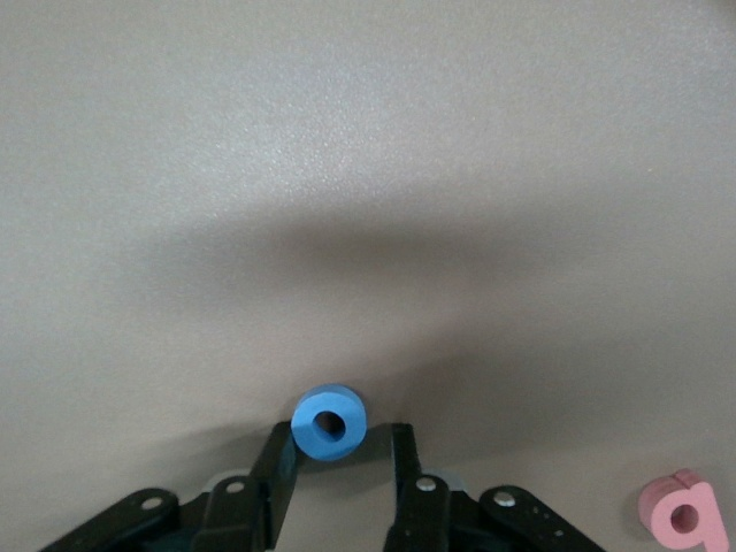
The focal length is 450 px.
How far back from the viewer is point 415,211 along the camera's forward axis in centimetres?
14.6

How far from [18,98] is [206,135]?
57 millimetres

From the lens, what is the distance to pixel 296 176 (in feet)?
0.469

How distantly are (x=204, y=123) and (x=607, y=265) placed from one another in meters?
0.141

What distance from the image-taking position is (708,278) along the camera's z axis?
0.505 feet

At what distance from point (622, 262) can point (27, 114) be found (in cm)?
19.9

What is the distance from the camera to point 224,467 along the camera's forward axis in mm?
158

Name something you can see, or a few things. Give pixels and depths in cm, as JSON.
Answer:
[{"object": "salmon-pink letter", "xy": [683, 511], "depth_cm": 16.5}]

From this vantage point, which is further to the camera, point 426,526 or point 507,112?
point 507,112

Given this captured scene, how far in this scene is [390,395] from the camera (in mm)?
156

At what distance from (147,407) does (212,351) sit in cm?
3.1

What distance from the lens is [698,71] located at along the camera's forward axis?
0.468 ft

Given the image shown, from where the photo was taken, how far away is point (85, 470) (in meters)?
0.156

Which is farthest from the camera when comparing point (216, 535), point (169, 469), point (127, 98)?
point (169, 469)

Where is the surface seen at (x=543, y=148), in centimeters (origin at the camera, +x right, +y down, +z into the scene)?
(5.6, -4.3, 14.5)

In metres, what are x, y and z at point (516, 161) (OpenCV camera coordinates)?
(0.047, -0.039, 0.145)

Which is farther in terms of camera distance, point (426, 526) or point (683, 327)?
point (683, 327)

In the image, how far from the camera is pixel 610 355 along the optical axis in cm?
15.7
